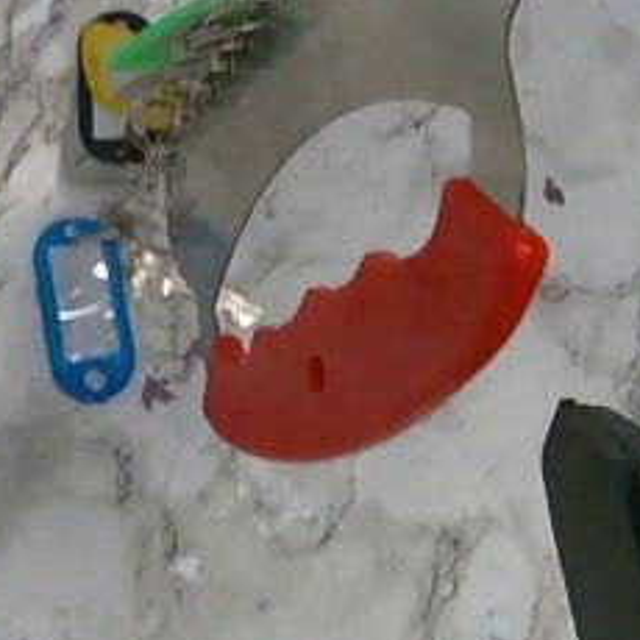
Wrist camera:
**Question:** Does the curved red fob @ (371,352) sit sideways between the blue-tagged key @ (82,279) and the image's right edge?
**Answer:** Yes.

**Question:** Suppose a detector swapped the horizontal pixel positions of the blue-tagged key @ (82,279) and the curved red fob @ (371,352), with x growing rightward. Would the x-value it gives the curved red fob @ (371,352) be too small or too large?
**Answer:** Too small.

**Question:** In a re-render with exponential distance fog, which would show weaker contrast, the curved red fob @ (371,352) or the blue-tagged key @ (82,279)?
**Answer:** The blue-tagged key.

